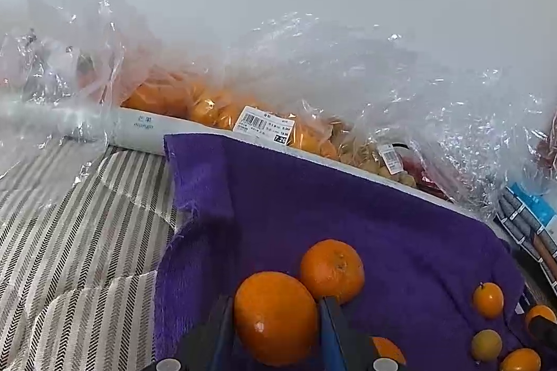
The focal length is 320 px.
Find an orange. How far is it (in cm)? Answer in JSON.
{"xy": [276, 319], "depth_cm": 10.5}
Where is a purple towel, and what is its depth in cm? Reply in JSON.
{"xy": [258, 205], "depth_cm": 24.6}
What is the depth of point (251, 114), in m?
0.330
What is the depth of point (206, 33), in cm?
32.7
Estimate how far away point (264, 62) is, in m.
0.342
